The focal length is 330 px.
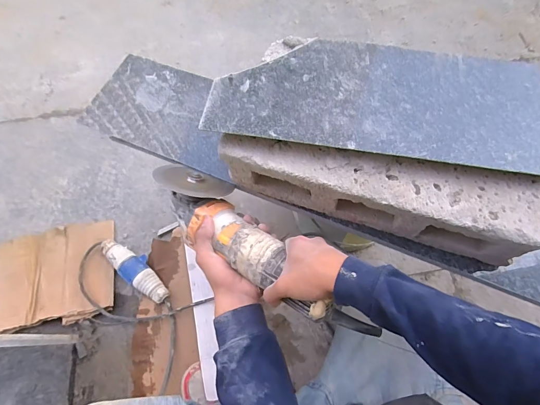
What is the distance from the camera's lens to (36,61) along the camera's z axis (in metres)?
1.100

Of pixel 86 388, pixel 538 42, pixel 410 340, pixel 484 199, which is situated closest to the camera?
pixel 410 340

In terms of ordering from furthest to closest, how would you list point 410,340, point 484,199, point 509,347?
point 484,199 > point 410,340 > point 509,347

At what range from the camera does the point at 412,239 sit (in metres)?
0.426

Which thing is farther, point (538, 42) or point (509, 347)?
point (538, 42)

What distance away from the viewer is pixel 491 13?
108.0 cm

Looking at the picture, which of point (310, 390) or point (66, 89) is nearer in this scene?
point (310, 390)

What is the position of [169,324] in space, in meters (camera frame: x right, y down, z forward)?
(-0.215, 0.266, 0.741)

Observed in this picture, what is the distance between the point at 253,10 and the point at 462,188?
105.1cm

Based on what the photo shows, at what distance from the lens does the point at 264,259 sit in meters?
0.394

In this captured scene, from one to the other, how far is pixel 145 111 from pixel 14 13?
104.8cm

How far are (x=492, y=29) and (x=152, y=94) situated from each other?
1.139 meters

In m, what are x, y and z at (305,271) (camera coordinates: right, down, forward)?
(0.038, 0.073, 0.341)

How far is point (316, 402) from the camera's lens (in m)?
0.421

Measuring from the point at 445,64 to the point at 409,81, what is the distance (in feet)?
0.206

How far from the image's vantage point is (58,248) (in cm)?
82.0

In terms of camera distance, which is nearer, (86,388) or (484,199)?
(484,199)

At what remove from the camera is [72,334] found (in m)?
0.739

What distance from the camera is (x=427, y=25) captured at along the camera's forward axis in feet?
3.497

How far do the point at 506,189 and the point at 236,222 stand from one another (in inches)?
13.00

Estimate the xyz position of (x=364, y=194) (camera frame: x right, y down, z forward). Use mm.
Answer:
(111, -9, 369)

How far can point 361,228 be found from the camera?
450mm

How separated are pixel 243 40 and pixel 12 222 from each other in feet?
2.684
